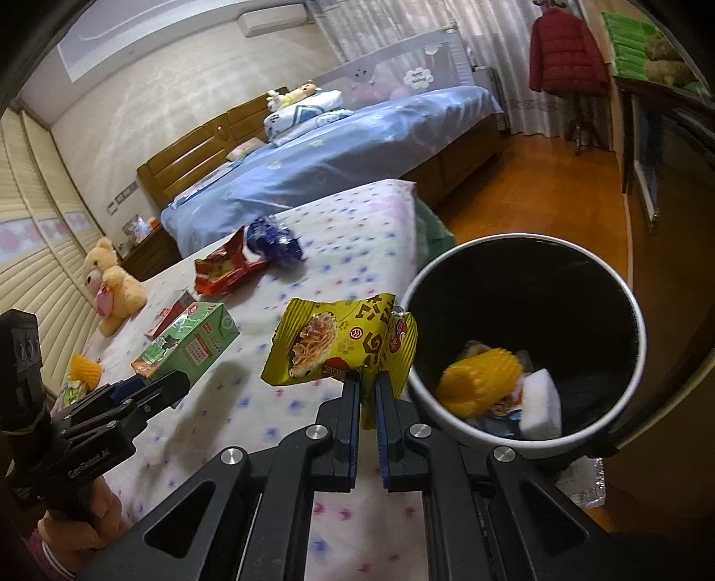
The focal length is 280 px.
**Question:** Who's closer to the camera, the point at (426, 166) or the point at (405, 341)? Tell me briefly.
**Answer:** The point at (405, 341), by the look of it.

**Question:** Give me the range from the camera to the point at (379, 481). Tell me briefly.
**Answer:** Its depth is about 123 millimetres.

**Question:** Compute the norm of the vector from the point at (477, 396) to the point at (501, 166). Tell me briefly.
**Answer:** The distance is about 1676 millimetres.

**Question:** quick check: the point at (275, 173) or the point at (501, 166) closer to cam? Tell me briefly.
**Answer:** The point at (275, 173) is closest.

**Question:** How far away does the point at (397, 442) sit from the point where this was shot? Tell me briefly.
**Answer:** The camera is 74 millimetres from the point at (397, 442).

